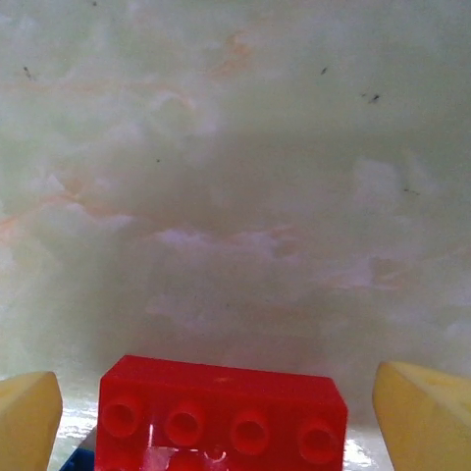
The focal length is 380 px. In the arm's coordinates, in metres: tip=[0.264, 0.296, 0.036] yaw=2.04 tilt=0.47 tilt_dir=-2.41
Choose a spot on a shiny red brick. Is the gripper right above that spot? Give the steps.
Shiny red brick: pixel (221, 413)
Where the gripper would land: (220, 372)
Offset right in the picture ~ 0.000 m
Offset up in the picture ~ -0.009 m
Picture right, in the arm's axes = (cos(yaw), sin(yaw)) = (cos(2.04), sin(2.04)) = (-0.452, 0.892)
Picture up, in the arm's axes = (-sin(yaw), cos(yaw)) = (-0.892, -0.452)
Move = offset right * picture right + offset up * picture up = 0.000 * (-0.452, 0.892) + (-0.009) * (-0.892, -0.452) = (0.008, 0.004) m
Goal = tip + move = (0.264, 0.296) + (0.008, 0.004) = (0.272, 0.300) m
Length of the move = sqrt(0.008**2 + 0.004**2) = 0.009 m
Lined up (within 0.02 m)? 0.009 < 0.02, so yes
